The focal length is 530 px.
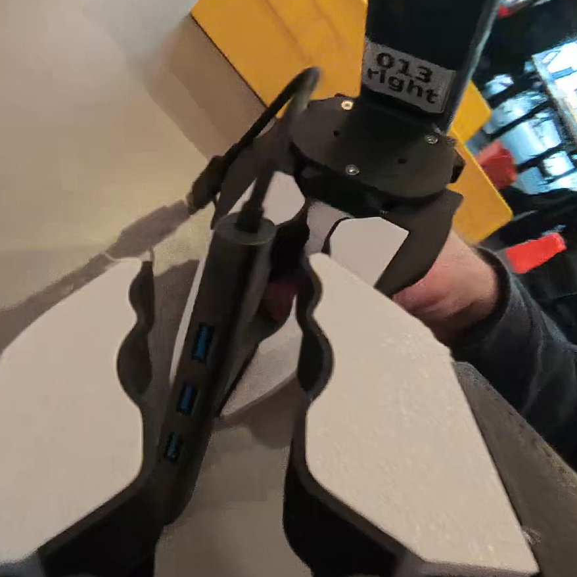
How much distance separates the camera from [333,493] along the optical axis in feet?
0.228

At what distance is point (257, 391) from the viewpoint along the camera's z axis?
179 millimetres

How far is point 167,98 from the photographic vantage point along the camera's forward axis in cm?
32.2

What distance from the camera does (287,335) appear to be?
18.4 centimetres

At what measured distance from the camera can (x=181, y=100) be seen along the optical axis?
1.102 ft

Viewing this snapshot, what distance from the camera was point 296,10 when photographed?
0.373 metres

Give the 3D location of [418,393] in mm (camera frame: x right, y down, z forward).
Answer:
(20, 17, 88)

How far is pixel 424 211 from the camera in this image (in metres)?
0.224

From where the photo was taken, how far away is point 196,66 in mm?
370

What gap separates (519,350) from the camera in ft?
1.114
